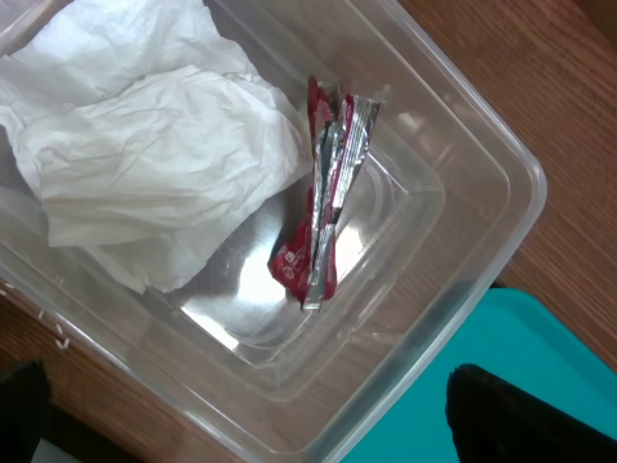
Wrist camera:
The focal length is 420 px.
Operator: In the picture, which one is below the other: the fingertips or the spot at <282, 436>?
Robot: The spot at <282, 436>
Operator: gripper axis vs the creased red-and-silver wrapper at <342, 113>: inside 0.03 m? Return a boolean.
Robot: False
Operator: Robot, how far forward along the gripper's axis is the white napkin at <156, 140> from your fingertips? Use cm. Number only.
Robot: 15.2
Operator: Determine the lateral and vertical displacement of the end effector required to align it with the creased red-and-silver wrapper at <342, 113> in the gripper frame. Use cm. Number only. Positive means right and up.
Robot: [4.3, 3.6]
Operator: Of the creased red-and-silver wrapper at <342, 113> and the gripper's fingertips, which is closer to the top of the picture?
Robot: The creased red-and-silver wrapper at <342, 113>
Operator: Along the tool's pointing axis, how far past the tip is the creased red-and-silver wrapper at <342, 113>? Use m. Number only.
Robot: 0.132
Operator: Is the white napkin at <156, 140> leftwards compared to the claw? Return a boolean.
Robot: True
